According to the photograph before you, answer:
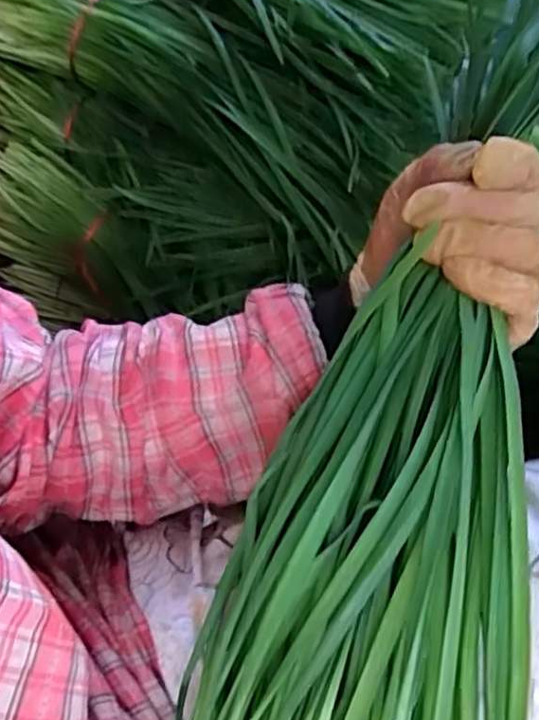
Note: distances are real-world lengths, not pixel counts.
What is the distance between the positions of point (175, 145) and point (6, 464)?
0.411m

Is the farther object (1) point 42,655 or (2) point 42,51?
(2) point 42,51

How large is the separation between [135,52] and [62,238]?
0.173 meters

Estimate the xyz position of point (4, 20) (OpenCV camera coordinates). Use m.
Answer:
(-0.225, -0.288, 0.667)

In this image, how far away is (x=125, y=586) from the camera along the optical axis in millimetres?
349

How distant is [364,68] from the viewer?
1.946 feet

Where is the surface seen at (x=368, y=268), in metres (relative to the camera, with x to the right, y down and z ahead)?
(0.050, -0.042, 0.338)

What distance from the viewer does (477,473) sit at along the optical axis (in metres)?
0.267

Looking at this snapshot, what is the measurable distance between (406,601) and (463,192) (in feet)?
0.550

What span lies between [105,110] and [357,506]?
53.4 centimetres

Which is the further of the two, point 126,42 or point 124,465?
point 126,42

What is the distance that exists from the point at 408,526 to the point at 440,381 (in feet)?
0.202

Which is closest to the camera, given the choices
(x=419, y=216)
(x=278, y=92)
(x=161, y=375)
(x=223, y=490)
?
(x=419, y=216)

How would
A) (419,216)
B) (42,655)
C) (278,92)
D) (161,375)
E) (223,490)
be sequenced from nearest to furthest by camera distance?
1. (42,655)
2. (419,216)
3. (161,375)
4. (223,490)
5. (278,92)

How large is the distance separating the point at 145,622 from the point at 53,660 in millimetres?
84

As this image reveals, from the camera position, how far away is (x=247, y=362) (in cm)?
33.6

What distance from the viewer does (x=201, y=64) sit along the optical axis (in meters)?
0.631

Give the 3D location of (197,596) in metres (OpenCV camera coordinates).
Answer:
(-0.034, 0.117, 0.331)

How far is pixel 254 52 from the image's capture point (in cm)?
62.6

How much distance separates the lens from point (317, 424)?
29.3 cm

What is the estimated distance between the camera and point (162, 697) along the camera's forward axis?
323 mm

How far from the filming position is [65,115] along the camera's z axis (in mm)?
684

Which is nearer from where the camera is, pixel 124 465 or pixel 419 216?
pixel 419 216
